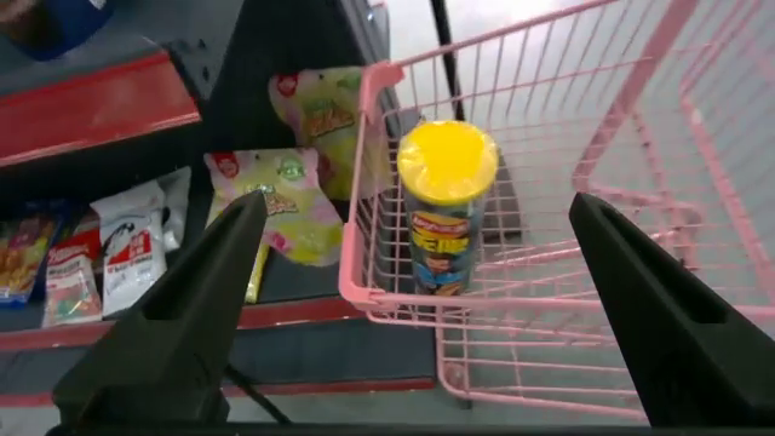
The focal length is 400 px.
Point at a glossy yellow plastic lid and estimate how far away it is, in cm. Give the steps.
Position in the image: (448, 151)
Edges: (397, 163), (497, 163)
Size in the image = 497 - 397 = 100 px
Real size ≈ 6.7 cm
Depth = focal length · real size / size in the image = 400 · 6.7 / 100 = 26.8 cm
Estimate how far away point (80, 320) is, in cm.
69.7
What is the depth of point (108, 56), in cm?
23.5
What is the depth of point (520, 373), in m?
0.930
